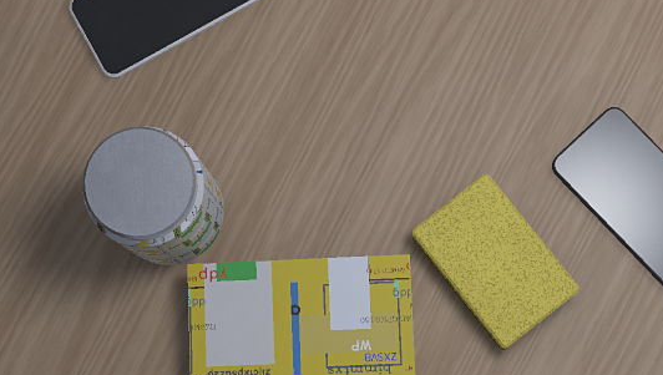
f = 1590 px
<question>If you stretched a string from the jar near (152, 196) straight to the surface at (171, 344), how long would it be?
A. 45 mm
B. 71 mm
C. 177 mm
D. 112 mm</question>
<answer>C</answer>
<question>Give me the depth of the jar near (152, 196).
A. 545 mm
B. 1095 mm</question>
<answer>B</answer>
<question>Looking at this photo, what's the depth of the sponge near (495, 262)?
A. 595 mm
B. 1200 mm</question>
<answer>B</answer>
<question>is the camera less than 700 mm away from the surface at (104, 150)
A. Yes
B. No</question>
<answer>B</answer>
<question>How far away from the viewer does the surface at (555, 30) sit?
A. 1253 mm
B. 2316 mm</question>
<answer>A</answer>
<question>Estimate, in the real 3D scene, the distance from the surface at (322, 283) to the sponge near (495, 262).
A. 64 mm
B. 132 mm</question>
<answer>B</answer>
